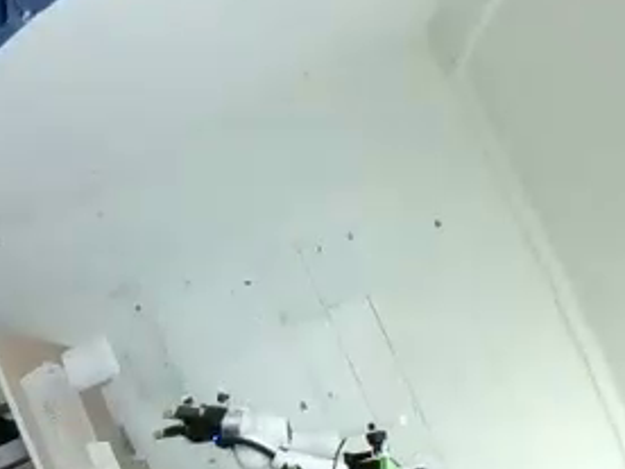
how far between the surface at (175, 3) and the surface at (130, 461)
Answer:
Best guess: 1.60 m.
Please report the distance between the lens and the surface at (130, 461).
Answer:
Roughly 2.56 m.
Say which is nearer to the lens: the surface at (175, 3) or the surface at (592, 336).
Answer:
The surface at (175, 3) is the nearer one.
